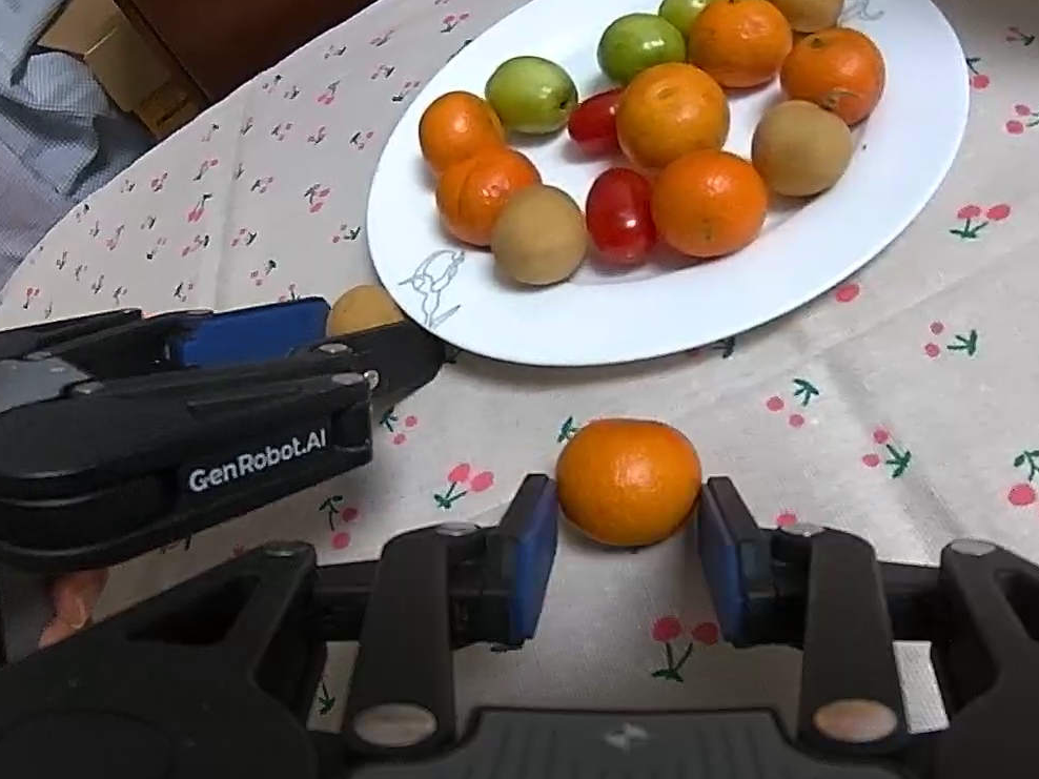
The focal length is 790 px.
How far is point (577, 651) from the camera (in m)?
0.16
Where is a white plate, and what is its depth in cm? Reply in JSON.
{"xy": [660, 308], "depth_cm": 20.1}
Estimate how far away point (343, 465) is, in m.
0.16
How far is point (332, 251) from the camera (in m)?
0.29
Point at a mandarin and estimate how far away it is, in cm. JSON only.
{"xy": [631, 478], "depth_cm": 14.4}
